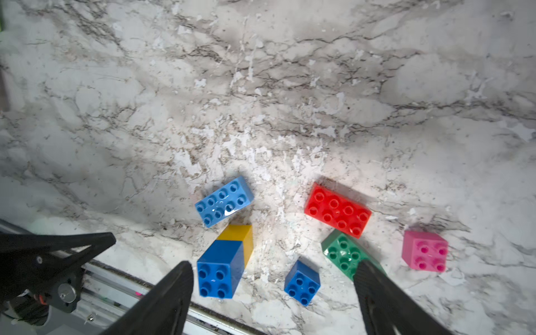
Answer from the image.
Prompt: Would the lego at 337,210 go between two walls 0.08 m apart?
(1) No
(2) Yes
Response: (2) Yes

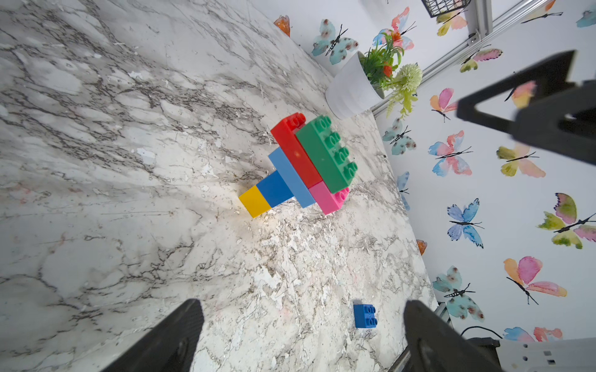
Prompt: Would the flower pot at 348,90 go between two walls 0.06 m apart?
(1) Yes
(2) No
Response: (2) No

